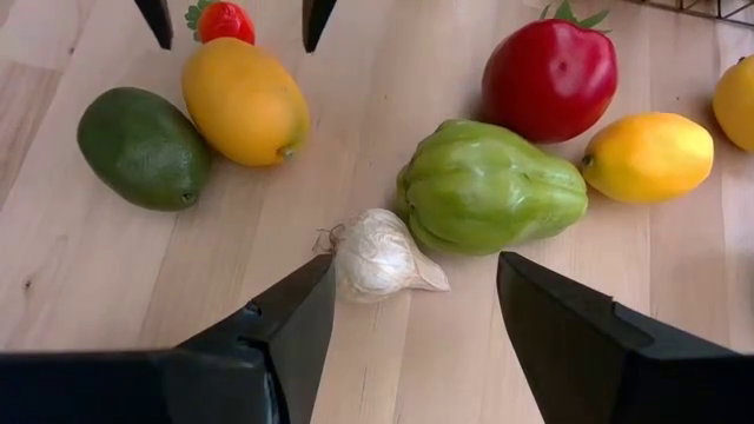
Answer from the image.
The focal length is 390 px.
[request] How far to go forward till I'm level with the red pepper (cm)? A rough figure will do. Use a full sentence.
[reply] The forward offset of the red pepper from the gripper's fingertips along the tool axis is 11 cm.
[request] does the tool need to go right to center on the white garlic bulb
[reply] No
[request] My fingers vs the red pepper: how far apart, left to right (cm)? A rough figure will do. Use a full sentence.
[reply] The arm's lateral step to align the jaws with the red pepper is 8 cm right.
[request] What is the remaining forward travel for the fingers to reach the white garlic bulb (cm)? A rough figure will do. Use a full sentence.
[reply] In the pointing direction, the distance still to close between the jaws and the white garlic bulb is 7 cm.
